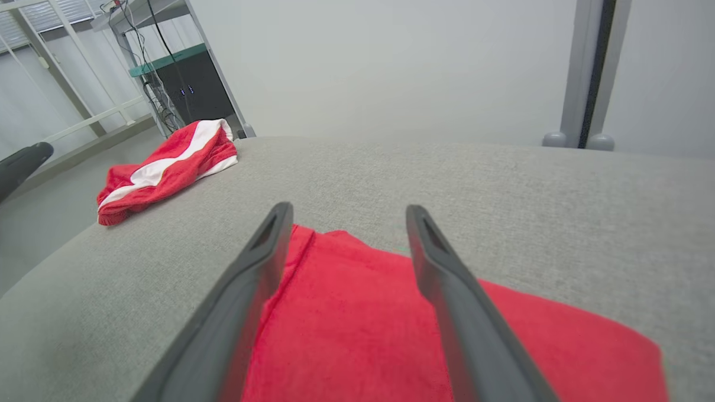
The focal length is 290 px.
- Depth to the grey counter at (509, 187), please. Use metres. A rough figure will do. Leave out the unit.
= 0.25
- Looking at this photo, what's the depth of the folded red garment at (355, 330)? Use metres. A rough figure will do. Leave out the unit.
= 0.14
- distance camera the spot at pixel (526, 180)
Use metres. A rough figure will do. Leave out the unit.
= 0.26
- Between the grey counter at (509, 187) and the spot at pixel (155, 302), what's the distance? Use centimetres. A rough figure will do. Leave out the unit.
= 33
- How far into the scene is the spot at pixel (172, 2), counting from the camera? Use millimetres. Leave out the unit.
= 1056
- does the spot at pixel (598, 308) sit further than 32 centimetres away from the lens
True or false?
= False
